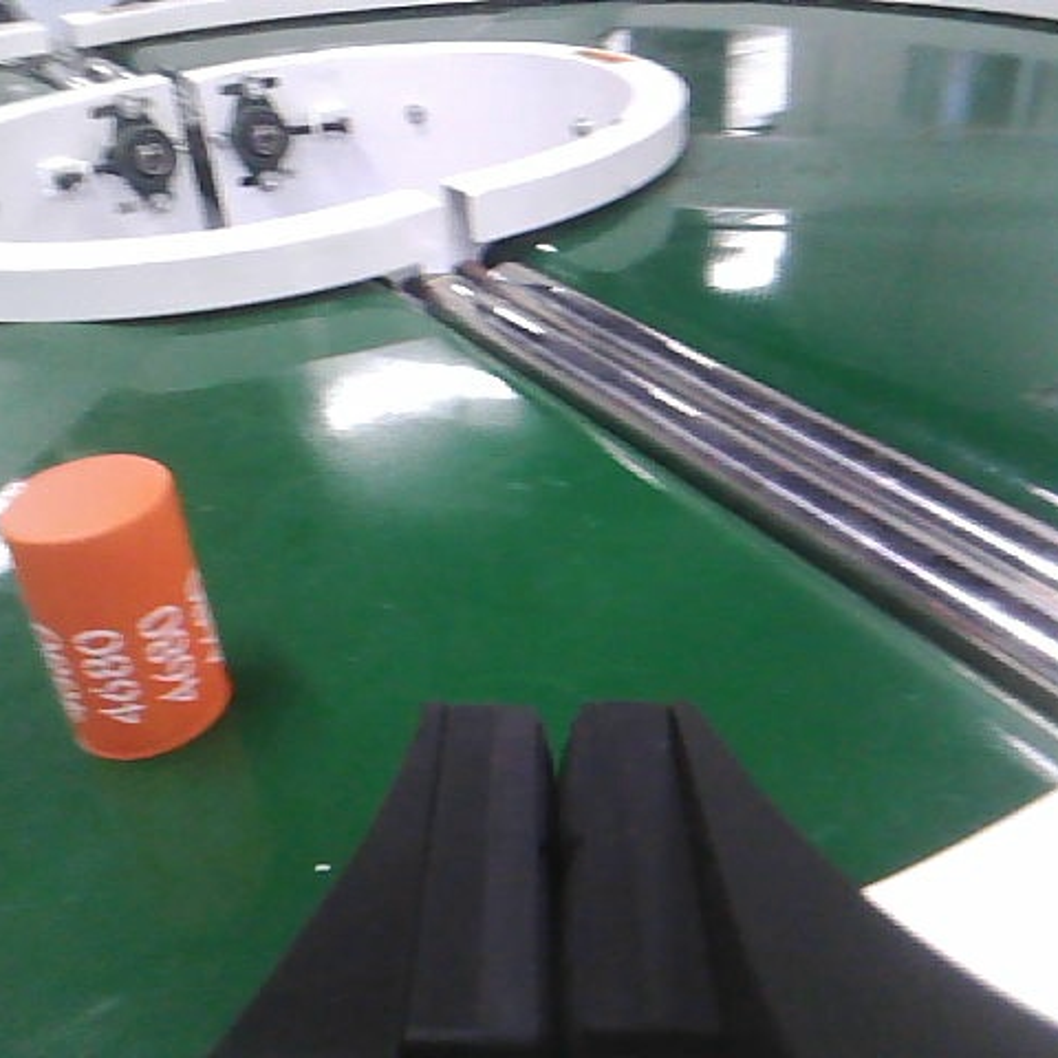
Along its longest axis, how long is the orange capacitor near (115, 607)? Use cm.
That's around 8.9 centimetres.

